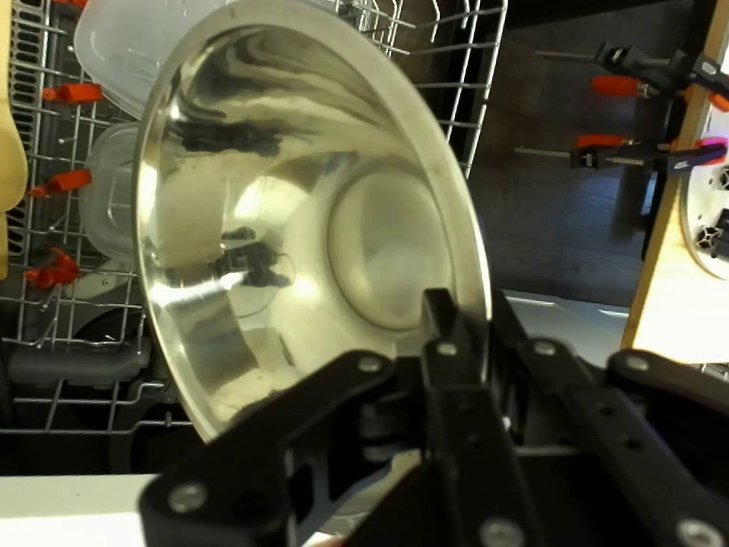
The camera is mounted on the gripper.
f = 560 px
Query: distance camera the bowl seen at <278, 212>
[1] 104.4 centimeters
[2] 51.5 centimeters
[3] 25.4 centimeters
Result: [3]
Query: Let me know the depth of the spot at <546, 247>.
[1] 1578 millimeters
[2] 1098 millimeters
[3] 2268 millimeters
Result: [1]
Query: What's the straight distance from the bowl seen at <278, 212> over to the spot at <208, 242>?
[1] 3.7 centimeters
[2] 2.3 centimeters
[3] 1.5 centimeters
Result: [1]
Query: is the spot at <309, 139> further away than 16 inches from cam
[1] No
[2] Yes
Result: [1]
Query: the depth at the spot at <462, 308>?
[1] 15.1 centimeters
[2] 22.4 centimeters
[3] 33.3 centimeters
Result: [1]
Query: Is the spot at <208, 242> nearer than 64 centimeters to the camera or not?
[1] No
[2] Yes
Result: [2]
